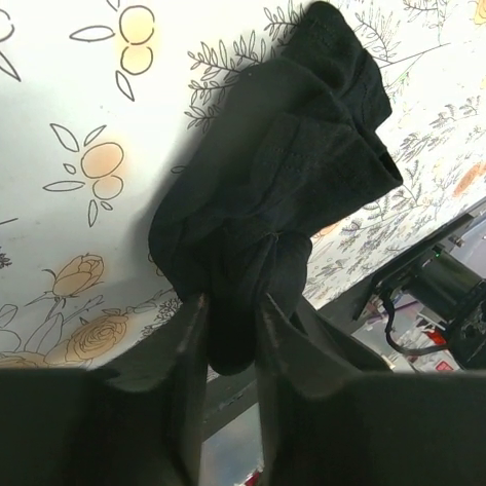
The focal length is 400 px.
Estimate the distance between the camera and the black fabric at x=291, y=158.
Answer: About 0.136 metres.
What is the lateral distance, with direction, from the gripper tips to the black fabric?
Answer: Right 0.020 metres.
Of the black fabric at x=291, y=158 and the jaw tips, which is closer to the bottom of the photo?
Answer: The jaw tips.
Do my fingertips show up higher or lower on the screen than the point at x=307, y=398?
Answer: Higher.
